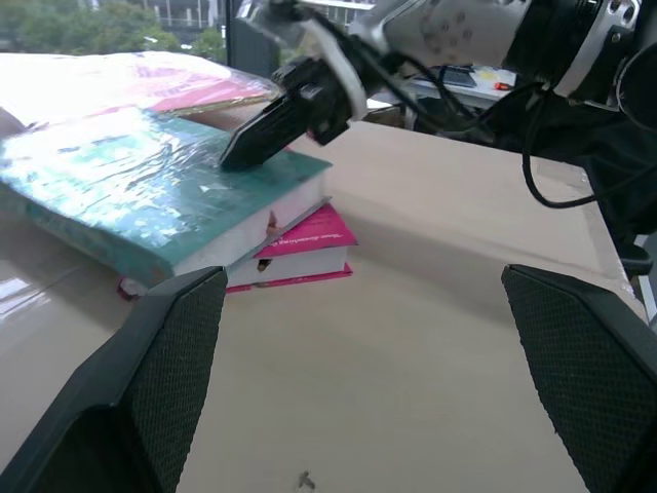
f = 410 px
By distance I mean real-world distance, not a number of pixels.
The estimated distance from the spot at pixel (385, 280) to the spot at pixel (90, 163) is 24.1 cm.
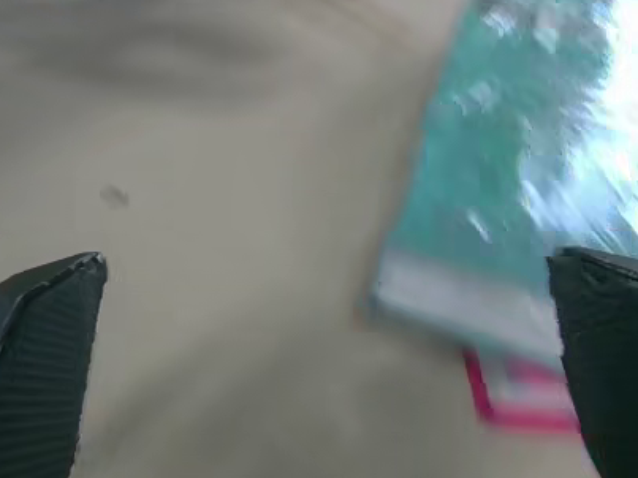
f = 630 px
The estimated distance from the spot at pixel (581, 276) to the spot at pixel (474, 391) is 13.8 cm.
